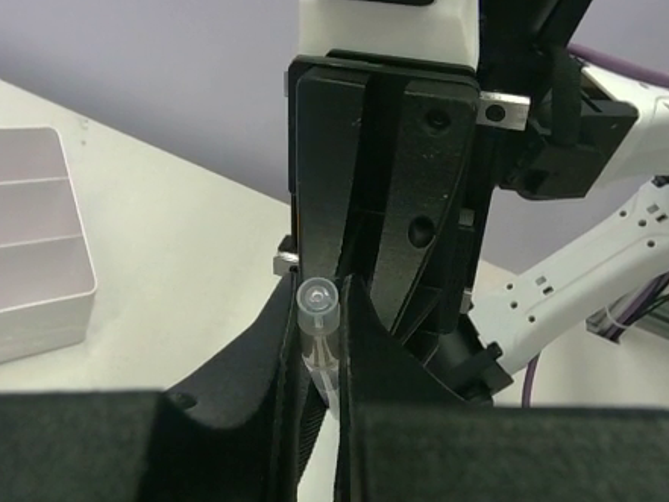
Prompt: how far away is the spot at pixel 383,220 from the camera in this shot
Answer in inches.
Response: 7.0 inches.

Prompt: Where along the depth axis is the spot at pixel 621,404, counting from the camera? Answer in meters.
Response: 0.732 meters.

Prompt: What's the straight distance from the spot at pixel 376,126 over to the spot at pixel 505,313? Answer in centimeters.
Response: 34.5 centimeters.

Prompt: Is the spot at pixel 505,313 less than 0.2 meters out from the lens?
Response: No.

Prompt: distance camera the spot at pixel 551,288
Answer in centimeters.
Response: 47.7 centimeters.

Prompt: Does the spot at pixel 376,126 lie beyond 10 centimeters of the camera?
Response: Yes.

